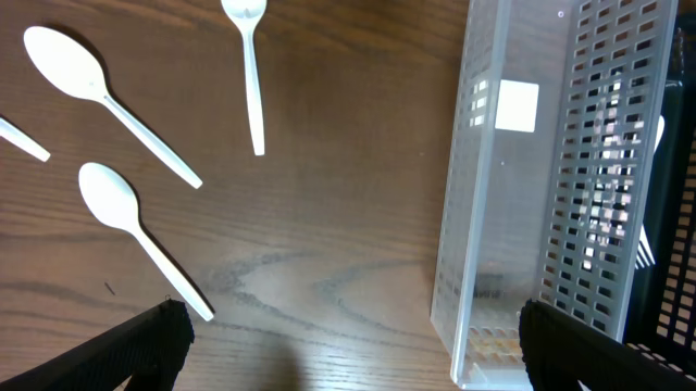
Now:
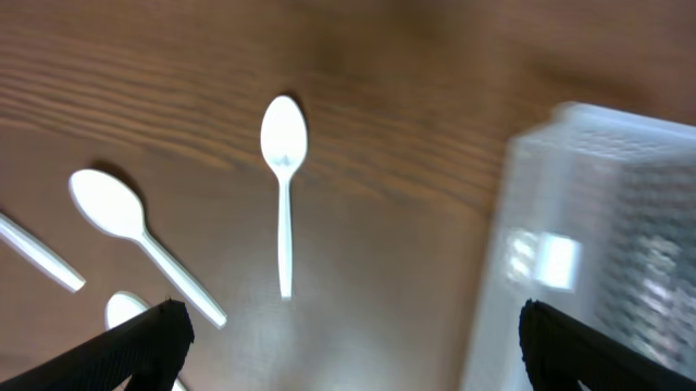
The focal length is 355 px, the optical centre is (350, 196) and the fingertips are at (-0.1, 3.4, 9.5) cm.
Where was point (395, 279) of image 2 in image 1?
[365, 131]
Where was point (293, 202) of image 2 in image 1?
[258, 58]
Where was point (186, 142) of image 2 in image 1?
[141, 2]
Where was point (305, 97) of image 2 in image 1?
out of view
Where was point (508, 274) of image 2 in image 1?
[472, 122]
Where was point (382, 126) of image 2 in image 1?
out of view
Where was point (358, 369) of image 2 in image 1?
[336, 221]
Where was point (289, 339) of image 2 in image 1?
[266, 195]
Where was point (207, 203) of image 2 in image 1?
[170, 64]
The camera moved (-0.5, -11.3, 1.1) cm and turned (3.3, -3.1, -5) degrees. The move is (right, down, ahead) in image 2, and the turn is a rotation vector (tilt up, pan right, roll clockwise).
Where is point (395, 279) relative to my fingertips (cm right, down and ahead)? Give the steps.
In image 1: (365, 131)
Lens distortion: small
Corrected for the turn = (365, 131) rotated by (-3.3, 3.1, 5) degrees = (389, 154)
Shift in y = 154 − 279 = -125 px
Pixels from centre = 154 − 196 = -42 px
Depth = (focal length × move down − pixels from centre × move ahead) ÷ shift = (355 × (-11.3) − (-42) × 1.1) ÷ (-125) = (-4011.5 − (-46.2)) ÷ (-125) = -3965.3 ÷ (-125) = 31.7 cm
Right of the camera = (x − centre x) × depth ÷ focal length = (395 − 350) × 31.7 ÷ 355 = 4.0 cm
Down from the camera = (y − centre y) × depth ÷ focal length = (279 − 196) × 31.7 ÷ 355 = 7.4 cm
From the fingertips = (right, down, depth) − fingertips = (4.0, 7.4, 31.7) − (-0.1, 3.4, 9.5) = (4.1, 4.0, 22.2) cm
Between the fingers? no
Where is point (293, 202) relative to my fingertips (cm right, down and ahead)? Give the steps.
In image 1: (258, 58)
Lens distortion: small
Corrected for the turn = (258, 58) rotated by (-3.3, 3.1, 5) degrees = (291, 76)
Shift in y = 76 − 202 = -126 px
Pixels from centre = 76 − 196 = -120 px
Depth = (focal length × move down − pixels from centre × move ahead) ÷ shift = (355 × (-11.3) − (-120) × 1.1) ÷ (-126) = (-4011.5 − (-132)) ÷ (-126) = -3879.5 ÷ (-126) = 30.8 cm
Right of the camera = (x − centre x) × depth ÷ focal length = (293 − 350) × 30.8 ÷ 355 = -4.9 cm
Down from the camera = (y − centre y) × depth ÷ focal length = (202 − 196) × 30.8 ÷ 355 = 0.5 cm
From the fingertips = (right, down, depth) − fingertips = (-4.9, 0.5, 30.8) − (-0.1, 3.4, 9.5) = (-4.8, -2.9, 21.3) cm
Between the fingers? no
